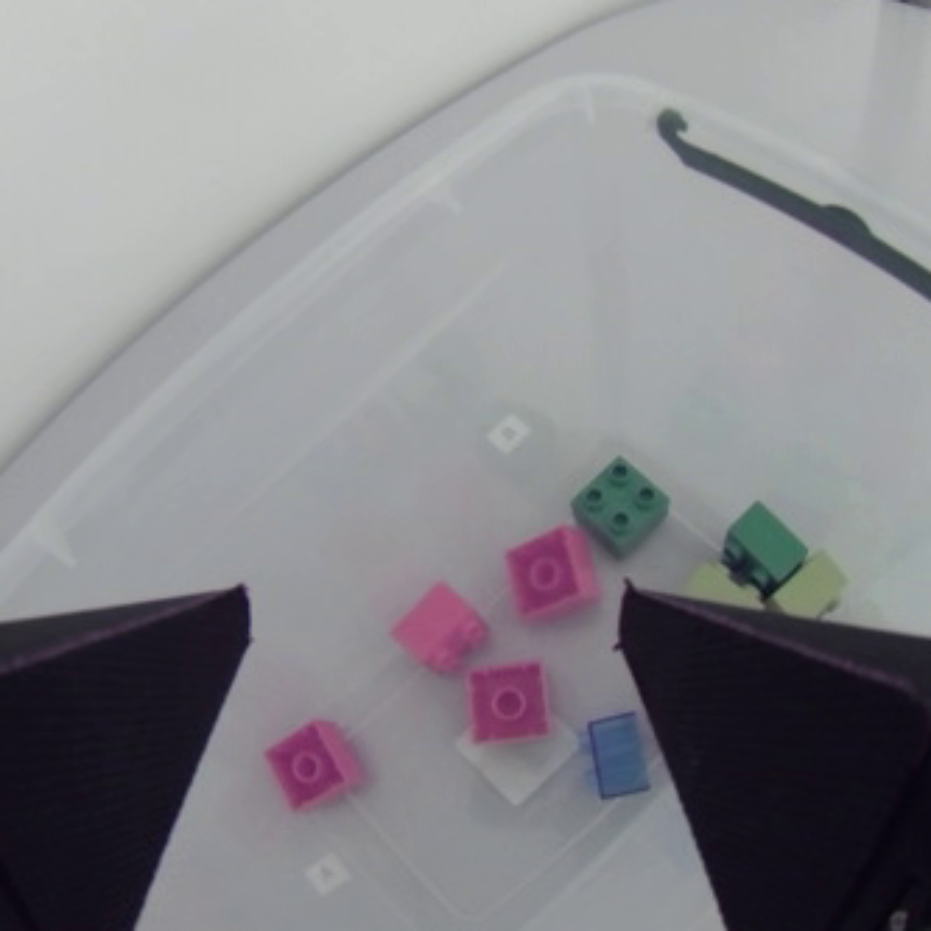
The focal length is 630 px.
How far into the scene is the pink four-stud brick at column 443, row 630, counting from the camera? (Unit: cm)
25.0

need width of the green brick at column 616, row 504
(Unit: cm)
3.4

